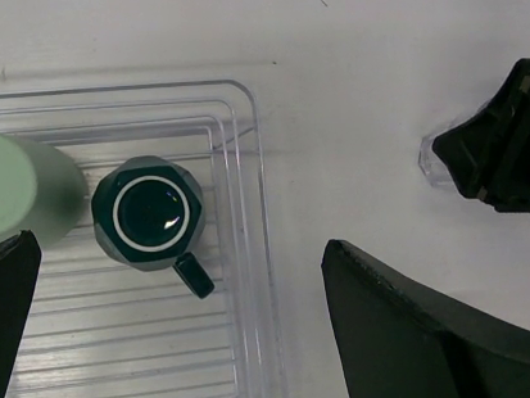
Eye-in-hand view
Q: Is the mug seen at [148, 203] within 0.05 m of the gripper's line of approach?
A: nope
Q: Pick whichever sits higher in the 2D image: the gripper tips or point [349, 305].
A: the gripper tips
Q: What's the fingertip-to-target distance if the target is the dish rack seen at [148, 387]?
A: approx. 325 mm
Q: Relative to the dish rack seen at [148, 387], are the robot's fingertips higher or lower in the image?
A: higher
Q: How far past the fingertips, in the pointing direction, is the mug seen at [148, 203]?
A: approx. 107 mm
